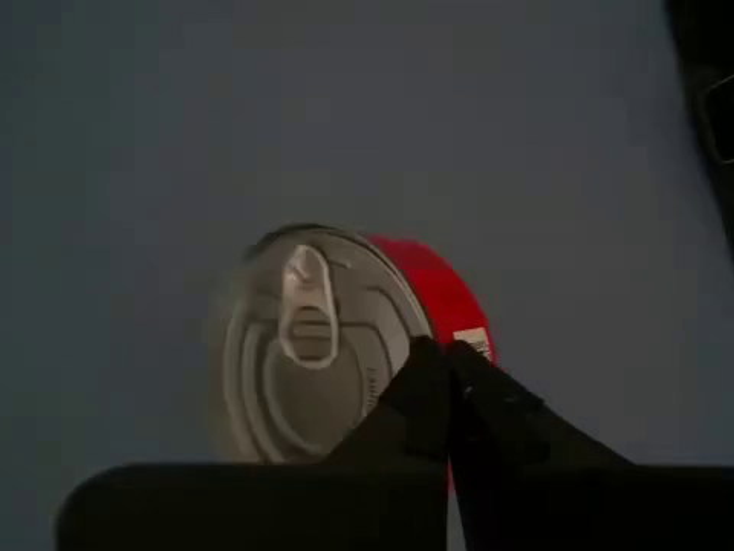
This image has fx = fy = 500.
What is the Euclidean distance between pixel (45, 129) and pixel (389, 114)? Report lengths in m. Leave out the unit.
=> 0.140
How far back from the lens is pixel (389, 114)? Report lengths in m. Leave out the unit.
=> 0.231
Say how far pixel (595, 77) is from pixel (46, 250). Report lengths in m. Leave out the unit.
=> 0.268
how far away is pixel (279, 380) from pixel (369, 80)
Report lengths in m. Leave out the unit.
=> 0.161
